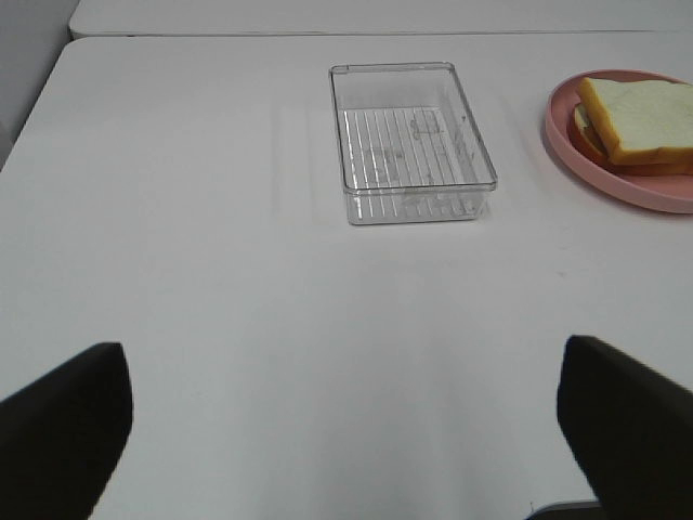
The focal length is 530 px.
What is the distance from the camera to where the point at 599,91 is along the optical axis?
0.539 metres

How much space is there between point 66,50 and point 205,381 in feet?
1.624

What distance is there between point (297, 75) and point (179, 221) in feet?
0.839

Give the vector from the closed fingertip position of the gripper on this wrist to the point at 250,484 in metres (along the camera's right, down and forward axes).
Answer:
(-0.058, 0.123, 0.215)

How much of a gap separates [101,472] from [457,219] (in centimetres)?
41.8

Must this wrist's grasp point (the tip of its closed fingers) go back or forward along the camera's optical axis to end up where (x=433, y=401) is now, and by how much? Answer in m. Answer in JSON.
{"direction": "forward", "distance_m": 0.255}

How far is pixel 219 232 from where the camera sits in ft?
1.558

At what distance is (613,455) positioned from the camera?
0.333ft

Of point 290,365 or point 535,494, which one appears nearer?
point 535,494

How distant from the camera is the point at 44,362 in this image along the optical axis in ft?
1.273

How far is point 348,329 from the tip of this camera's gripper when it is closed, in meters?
0.294

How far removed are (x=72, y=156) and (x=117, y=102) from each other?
0.094 meters

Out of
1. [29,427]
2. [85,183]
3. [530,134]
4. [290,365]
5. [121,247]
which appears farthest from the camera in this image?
[530,134]

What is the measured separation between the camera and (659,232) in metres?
0.488

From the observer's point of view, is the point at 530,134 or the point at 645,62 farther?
the point at 645,62

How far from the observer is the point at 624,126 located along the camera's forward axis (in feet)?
1.676

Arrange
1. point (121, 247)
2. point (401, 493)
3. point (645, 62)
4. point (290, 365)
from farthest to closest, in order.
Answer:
1. point (645, 62)
2. point (121, 247)
3. point (290, 365)
4. point (401, 493)

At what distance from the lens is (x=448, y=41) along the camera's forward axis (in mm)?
698

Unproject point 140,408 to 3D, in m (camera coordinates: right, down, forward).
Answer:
(-0.139, 0.118, 0.367)

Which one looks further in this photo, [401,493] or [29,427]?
[401,493]

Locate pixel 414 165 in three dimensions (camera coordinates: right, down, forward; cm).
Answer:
(7.1, -7.2, 54.0)

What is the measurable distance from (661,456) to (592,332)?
0.359 metres

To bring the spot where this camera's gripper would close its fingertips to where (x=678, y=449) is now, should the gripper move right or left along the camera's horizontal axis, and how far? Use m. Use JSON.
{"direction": "right", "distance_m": 0.052}

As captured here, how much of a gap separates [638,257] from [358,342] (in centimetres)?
26.0

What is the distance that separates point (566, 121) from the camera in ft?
1.887

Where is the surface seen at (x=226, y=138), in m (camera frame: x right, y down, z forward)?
(-0.123, -0.103, 0.560)

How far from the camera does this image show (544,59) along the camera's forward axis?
26.50 inches
